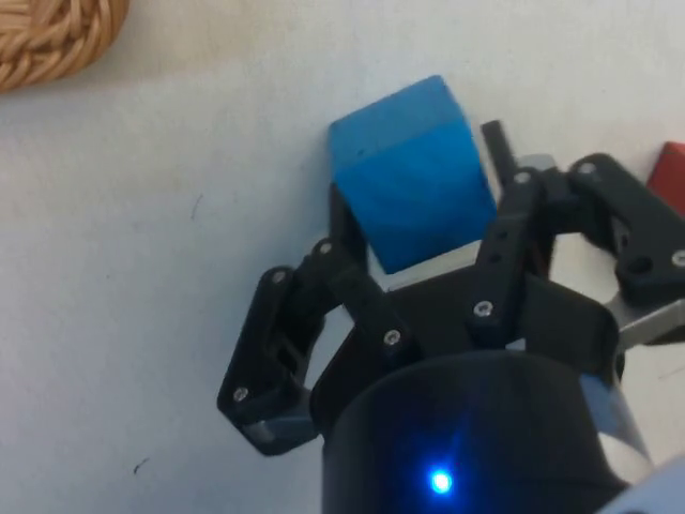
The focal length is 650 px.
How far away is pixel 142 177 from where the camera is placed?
0.900ft

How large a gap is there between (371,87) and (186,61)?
7.2 cm

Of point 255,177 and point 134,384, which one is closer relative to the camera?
point 255,177

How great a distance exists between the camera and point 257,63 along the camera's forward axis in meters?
0.25

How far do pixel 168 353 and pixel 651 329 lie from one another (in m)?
0.24

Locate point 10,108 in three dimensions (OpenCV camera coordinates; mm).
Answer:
(-130, -62, 255)

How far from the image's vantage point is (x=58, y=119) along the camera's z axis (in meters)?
0.26

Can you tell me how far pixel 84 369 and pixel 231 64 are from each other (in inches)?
6.93

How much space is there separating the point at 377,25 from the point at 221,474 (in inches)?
10.44

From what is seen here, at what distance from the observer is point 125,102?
0.841 ft

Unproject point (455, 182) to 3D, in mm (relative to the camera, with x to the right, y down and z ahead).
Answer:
(36, -28, 210)

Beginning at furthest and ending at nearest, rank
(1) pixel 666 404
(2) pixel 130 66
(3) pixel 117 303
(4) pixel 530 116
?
(1) pixel 666 404 → (3) pixel 117 303 → (4) pixel 530 116 → (2) pixel 130 66

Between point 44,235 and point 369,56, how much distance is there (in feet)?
0.53

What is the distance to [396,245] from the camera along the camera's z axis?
8.77 inches

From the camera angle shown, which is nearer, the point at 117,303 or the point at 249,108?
the point at 249,108

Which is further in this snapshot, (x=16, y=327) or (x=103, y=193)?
(x=16, y=327)

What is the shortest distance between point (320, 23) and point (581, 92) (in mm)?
109

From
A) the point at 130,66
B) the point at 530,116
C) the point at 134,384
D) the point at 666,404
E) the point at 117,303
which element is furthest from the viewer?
the point at 666,404

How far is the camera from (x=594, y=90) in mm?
264

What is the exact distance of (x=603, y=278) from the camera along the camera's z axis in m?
0.32

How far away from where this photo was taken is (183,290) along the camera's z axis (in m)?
0.31

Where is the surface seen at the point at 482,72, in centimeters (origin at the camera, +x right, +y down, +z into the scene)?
(5.4, -7.7, 25.7)

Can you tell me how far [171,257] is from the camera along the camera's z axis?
0.30 m
